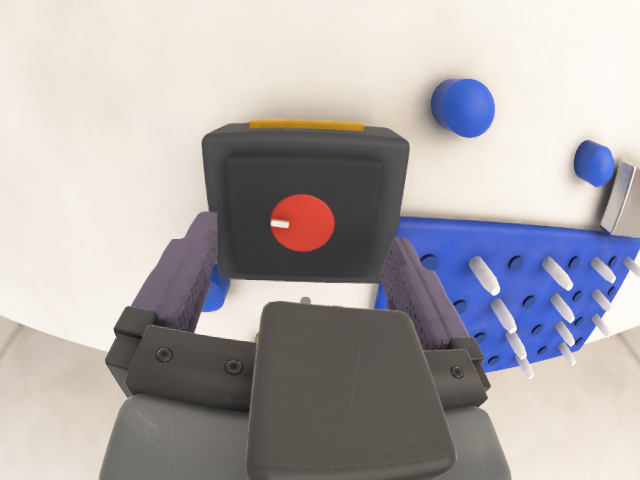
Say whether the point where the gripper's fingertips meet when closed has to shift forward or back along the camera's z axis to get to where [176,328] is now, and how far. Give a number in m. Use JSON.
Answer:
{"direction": "back", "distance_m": 0.066}

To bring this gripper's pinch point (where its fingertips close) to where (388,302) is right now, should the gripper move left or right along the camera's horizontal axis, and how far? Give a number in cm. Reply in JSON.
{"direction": "right", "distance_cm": 4.4}

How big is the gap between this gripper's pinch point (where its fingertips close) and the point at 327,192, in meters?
0.036

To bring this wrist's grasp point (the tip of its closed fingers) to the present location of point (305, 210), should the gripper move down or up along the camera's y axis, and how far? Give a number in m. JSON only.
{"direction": "up", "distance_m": 0.021}

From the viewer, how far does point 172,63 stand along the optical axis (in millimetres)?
199

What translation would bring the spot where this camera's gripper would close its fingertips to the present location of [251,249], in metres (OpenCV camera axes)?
(-0.036, 0.003, 0.030)

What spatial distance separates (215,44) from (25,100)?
0.877 feet

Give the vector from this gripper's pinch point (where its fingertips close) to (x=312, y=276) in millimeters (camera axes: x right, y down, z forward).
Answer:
(4, 22, 42)

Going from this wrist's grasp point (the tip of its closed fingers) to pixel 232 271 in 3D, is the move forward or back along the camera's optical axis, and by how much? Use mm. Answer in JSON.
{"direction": "forward", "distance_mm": 49}

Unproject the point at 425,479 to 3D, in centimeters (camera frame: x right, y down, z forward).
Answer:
(1.6, 3.6, 3.1)

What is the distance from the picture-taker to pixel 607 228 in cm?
24.8

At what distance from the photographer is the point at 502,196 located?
10.41 inches

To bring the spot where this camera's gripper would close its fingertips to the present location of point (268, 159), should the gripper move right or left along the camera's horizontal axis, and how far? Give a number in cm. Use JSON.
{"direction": "left", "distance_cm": 2.0}

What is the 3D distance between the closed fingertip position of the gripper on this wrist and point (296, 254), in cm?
3.4

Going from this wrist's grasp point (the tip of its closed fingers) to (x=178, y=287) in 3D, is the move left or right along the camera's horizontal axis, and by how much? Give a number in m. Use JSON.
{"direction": "left", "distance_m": 0.041}

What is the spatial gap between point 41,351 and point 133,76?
2.040 meters

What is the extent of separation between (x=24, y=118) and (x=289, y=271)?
1.256ft

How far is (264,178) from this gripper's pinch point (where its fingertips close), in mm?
46

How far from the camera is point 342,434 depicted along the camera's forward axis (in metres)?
0.034

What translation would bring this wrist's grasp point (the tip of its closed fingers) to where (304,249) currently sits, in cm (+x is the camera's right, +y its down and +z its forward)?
(-0.1, 0.3, 3.0)
